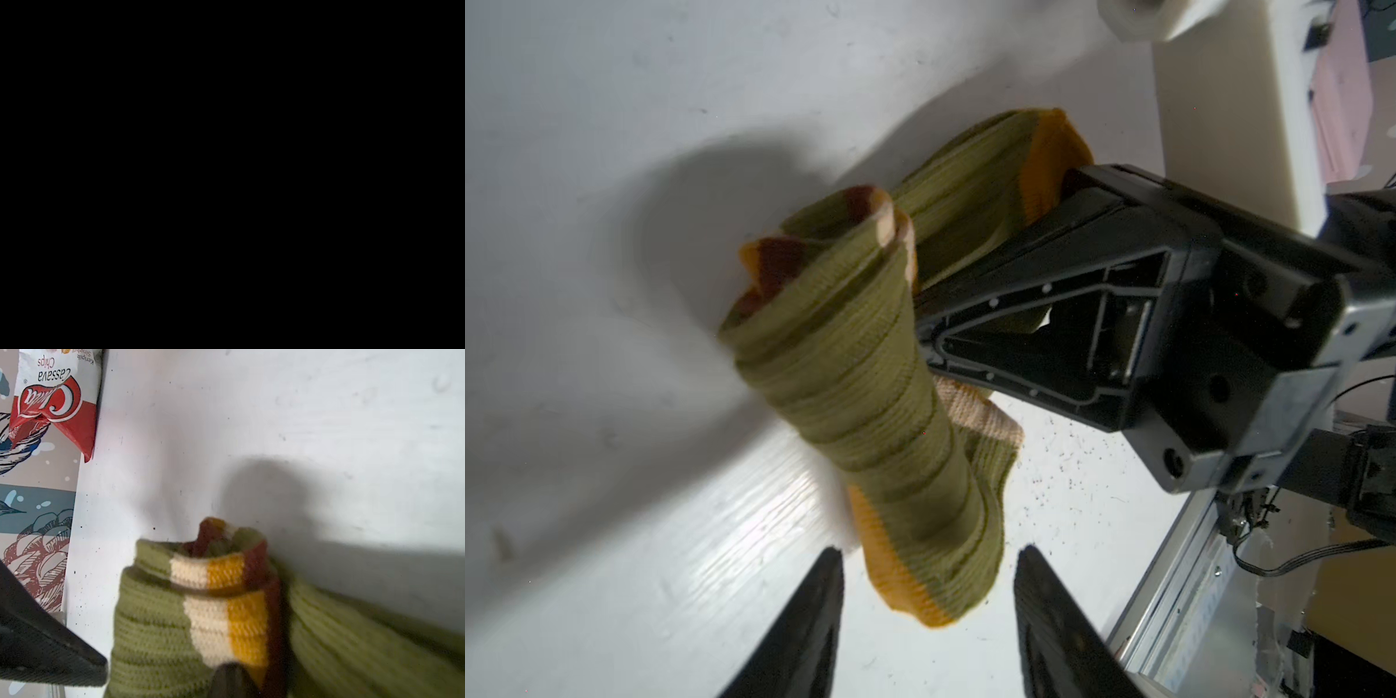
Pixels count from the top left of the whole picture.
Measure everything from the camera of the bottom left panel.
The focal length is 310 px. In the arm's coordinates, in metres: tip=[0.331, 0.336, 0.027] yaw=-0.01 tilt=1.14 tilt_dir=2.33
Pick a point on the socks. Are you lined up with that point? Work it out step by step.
Socks: at (158, 661)
Going straight down, the gripper lands at: (229, 678)
Offset right in the image ≈ -0.002 m
Offset up in the image ≈ 0.007 m
Image right, in the arm's axes = (cos(yaw), sin(yaw)) = (cos(-0.01), sin(-0.01)) = (1.000, -0.010)
Image up, in the arm's axes = (-sin(yaw), cos(yaw)) = (0.010, 1.000)
Move = offset right × image right + offset up × image up = -0.002 × (1.000, -0.010) + 0.007 × (0.010, 1.000) = (-0.002, 0.007) m
Target = tip + move = (0.331, 0.336) + (-0.002, 0.007) = (0.329, 0.343) m
Length of the move = √((-0.002)² + 0.007²) = 0.007 m
Lined up (within 0.02 m)? 0.007 < 0.02, so yes
